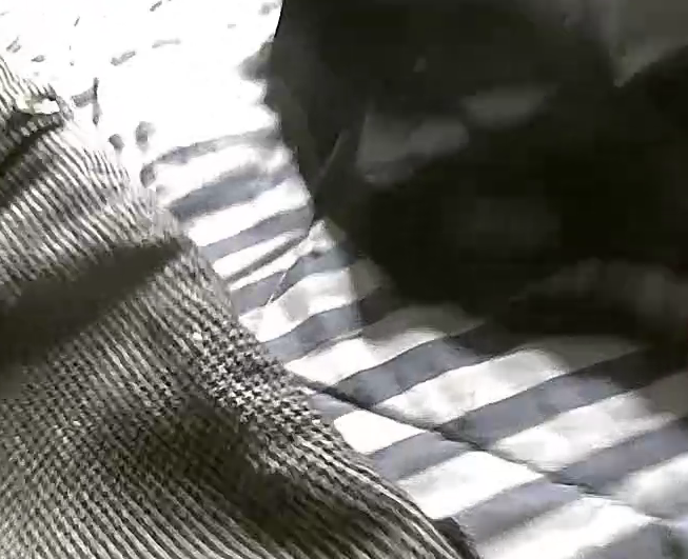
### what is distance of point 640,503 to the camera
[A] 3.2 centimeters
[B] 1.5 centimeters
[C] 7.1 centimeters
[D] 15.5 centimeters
[D] 15.5 centimeters

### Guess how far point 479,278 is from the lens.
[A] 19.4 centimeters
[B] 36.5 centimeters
[A] 19.4 centimeters

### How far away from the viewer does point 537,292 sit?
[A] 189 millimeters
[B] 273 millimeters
[A] 189 millimeters

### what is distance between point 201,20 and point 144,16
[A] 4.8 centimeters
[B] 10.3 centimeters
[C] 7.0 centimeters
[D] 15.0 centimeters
[A] 4.8 centimeters

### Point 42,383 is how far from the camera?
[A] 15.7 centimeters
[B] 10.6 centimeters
[A] 15.7 centimeters

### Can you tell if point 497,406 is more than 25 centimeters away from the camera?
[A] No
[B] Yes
[A] No

